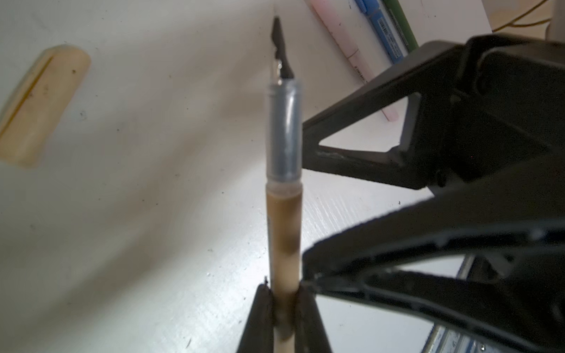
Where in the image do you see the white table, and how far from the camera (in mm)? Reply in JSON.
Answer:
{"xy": [130, 245], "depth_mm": 131}

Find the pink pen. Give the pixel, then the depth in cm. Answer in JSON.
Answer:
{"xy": [342, 40], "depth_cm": 21.5}

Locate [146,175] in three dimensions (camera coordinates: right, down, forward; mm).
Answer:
(-77, -1, 135)

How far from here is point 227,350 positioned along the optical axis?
15.4 centimetres

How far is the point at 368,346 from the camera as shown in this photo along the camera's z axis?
214 millimetres

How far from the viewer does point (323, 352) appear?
64 millimetres

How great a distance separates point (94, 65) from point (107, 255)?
9.5 cm

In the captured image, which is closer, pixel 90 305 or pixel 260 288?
pixel 260 288

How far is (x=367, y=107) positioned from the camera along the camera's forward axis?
0.095 m

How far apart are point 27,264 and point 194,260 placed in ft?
0.241

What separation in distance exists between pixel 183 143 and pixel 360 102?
0.107 m

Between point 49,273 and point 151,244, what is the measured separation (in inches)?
1.67

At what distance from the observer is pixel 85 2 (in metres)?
0.124

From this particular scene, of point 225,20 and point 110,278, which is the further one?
point 225,20

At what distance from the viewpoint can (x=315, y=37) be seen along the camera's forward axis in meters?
0.202

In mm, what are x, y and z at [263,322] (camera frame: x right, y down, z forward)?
(-6, 41, 74)

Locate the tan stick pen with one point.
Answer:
(284,231)

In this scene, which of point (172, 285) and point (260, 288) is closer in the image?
point (260, 288)

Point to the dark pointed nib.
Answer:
(281, 45)

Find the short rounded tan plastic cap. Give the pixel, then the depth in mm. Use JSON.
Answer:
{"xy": [39, 106], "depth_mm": 108}

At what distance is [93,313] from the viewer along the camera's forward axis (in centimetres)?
12.2

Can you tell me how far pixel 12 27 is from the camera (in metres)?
0.111
